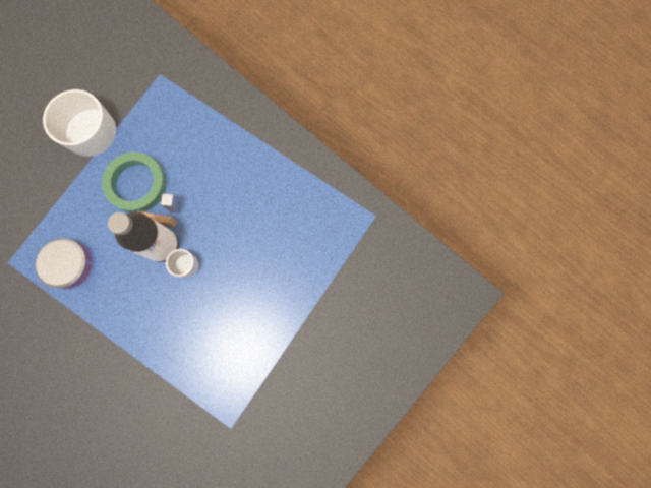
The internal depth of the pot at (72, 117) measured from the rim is 6.2 centimetres.
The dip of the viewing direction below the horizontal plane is 80°.
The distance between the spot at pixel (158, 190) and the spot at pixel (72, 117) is 23.1 centimetres.
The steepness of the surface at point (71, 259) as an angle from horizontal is 0°.
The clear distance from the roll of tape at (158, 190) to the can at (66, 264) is 8.8 centimetres.
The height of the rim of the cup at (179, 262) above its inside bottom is 3.9 centimetres.
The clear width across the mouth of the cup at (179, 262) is 4.2 centimetres.
